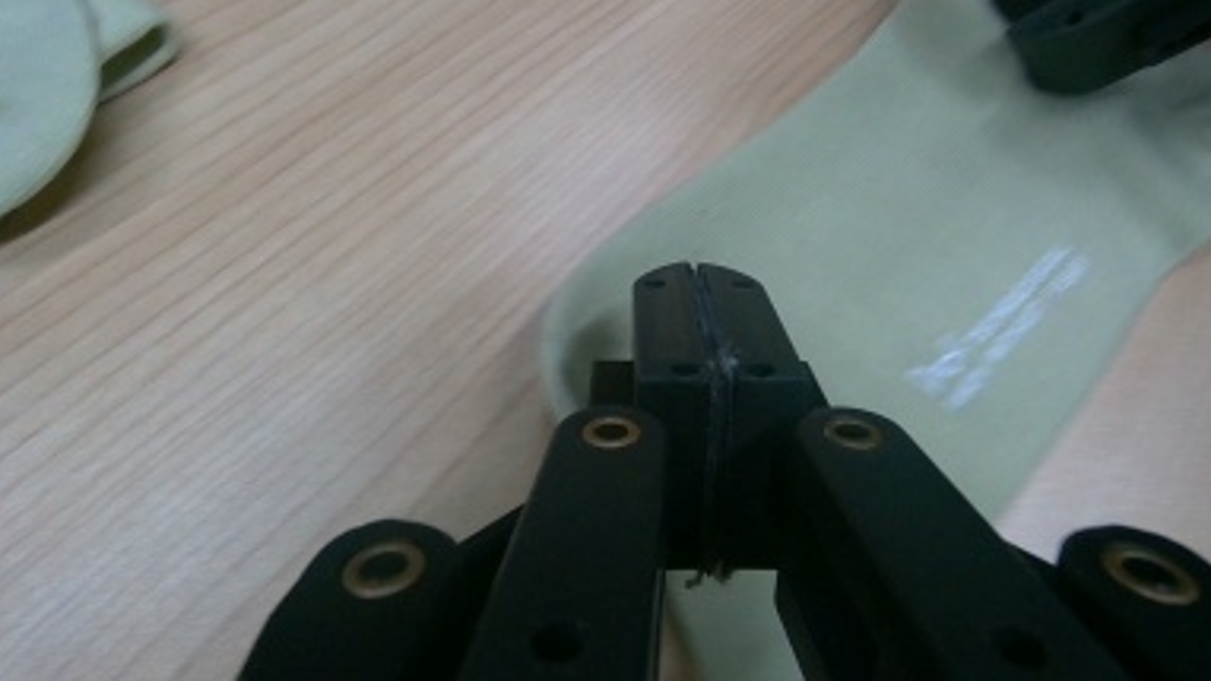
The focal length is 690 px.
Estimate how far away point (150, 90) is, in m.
0.140
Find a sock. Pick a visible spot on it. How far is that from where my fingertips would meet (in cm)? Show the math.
Where the fingertips would meet: pixel (686, 347), depth ≈ 11.4 cm
Sock: pixel (962, 213), depth ≈ 13.8 cm
Ahead = object depth - fingertip depth = 13.8 - 11.4 = 2.4 cm
Right of the fingertips ≈ 5.8 cm
Down from the fingertips ≈ -2.5 cm
Distance = √(ahead² + right² + down²) = √(2.4² + 5.8² + (-2.5)²) = 6.8 cm
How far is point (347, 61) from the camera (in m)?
0.147
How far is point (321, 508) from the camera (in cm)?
10.6
